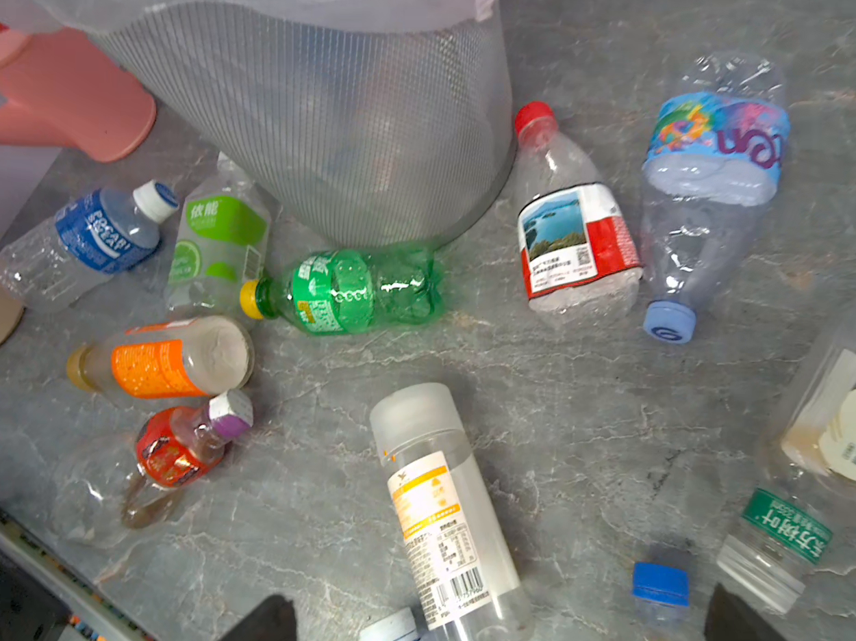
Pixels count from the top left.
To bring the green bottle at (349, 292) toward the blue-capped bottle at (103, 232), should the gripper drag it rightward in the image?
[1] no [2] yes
[1] no
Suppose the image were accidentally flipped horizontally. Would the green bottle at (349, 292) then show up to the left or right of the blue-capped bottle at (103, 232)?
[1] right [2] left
[2] left
